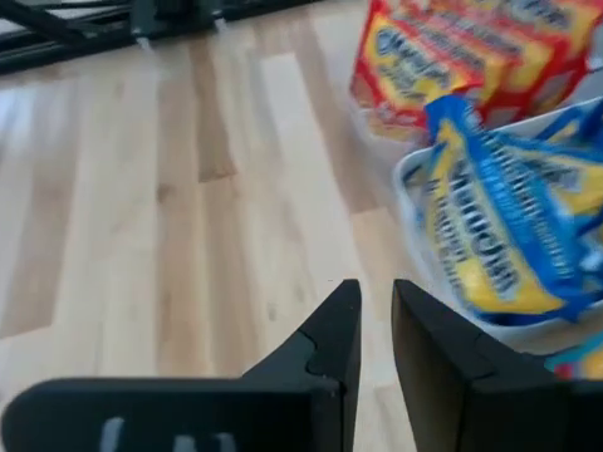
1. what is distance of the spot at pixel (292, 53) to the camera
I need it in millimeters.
526 millimeters.
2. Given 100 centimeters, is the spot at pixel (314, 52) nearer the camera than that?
Yes.
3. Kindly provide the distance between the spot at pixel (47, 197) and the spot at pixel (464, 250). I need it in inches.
16.7 inches.
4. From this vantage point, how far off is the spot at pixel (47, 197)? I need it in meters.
0.443 meters.
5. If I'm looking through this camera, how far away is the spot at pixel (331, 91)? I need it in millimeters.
474 millimeters.
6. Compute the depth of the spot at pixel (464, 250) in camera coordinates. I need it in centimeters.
21.0 centimeters.
